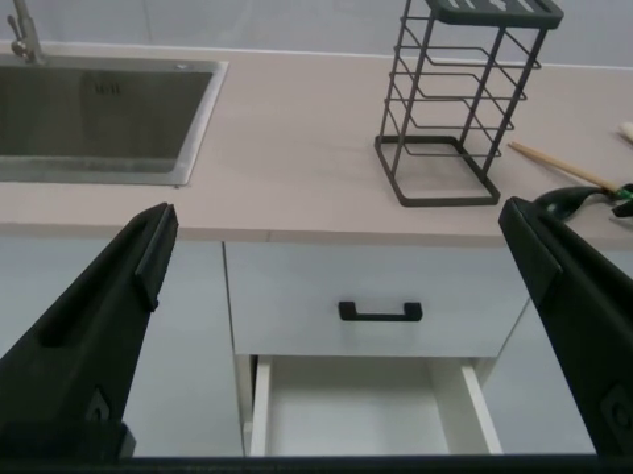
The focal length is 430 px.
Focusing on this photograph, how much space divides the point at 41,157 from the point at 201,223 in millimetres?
598

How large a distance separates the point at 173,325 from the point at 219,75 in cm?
45.2

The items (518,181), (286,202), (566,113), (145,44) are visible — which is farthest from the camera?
(145,44)

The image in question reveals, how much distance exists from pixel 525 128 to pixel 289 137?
0.38 m

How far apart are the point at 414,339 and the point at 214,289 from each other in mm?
271

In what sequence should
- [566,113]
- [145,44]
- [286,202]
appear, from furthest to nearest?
1. [145,44]
2. [566,113]
3. [286,202]

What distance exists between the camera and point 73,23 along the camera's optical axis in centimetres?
82.9

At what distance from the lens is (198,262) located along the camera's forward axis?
1.539 feet

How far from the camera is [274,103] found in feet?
2.25

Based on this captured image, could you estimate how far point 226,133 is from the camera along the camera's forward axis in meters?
0.59

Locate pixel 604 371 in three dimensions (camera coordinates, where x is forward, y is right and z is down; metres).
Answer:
(0.087, 0.058, 0.027)

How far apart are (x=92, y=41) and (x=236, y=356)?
0.70m

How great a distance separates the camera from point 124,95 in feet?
2.56

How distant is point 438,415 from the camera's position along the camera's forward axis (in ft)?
2.36

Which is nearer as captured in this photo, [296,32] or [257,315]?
[257,315]

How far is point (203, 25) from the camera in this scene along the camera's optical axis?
85.3 cm

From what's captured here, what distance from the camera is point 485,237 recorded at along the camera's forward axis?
1.500ft

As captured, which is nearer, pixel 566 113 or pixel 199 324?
pixel 199 324

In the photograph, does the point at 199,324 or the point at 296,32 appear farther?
the point at 296,32

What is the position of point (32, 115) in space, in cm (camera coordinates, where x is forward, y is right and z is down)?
(78.9, -52.4, -22.4)

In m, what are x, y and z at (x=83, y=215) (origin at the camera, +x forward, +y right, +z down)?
(0.429, -0.233, -0.022)

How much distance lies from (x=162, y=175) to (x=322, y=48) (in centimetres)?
55.1

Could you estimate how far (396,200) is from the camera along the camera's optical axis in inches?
19.21
